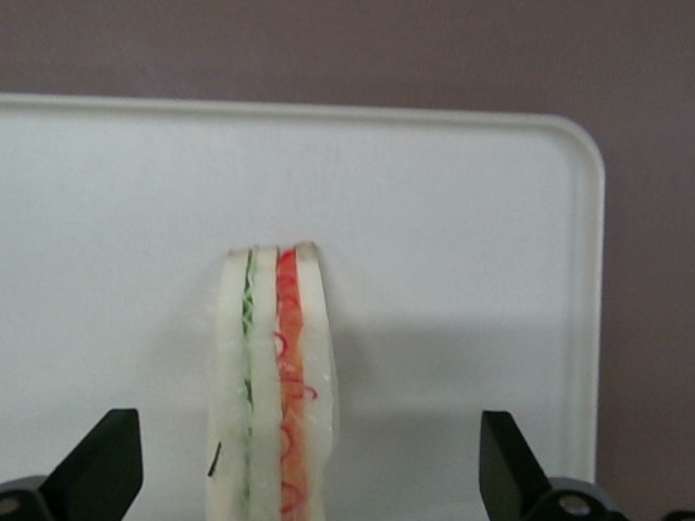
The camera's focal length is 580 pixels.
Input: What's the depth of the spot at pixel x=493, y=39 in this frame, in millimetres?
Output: I'd estimate 312 mm.
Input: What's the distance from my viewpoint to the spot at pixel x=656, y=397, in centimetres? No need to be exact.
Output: It's roughly 34 cm from the lens.
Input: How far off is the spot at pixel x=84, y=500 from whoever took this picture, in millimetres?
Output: Somewhere near 121 mm.
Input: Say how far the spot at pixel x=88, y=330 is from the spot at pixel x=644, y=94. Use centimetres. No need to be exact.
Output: Best guess: 33 cm.
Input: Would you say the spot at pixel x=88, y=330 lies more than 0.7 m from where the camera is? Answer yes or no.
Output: No.
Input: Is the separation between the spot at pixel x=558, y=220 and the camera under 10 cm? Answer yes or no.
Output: No.
